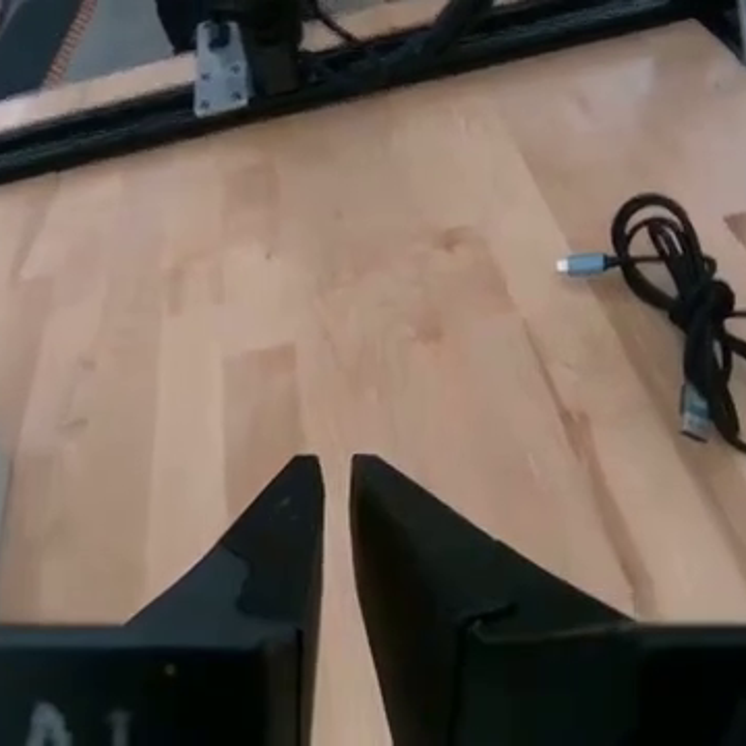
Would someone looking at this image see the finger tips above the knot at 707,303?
No
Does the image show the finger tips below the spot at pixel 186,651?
No
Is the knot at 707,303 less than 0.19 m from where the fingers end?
No
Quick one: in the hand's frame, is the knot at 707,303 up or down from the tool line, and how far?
Down by 0.026 m
